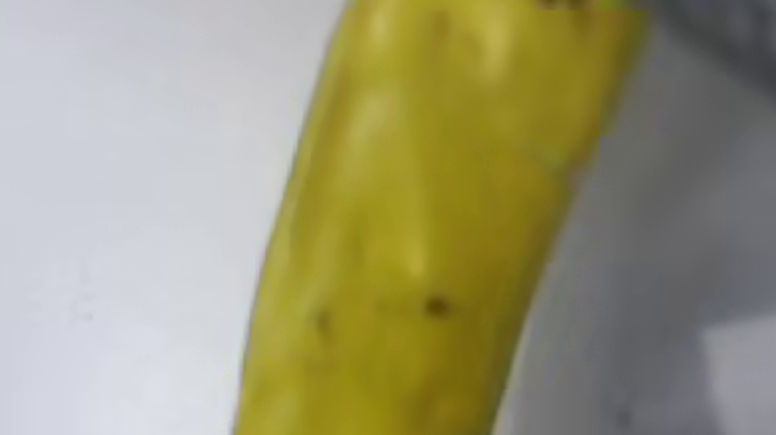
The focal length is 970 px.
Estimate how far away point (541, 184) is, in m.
0.10
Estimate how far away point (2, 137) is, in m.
0.18
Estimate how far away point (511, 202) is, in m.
0.09
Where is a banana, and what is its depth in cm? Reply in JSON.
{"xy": [480, 52], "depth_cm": 9.0}
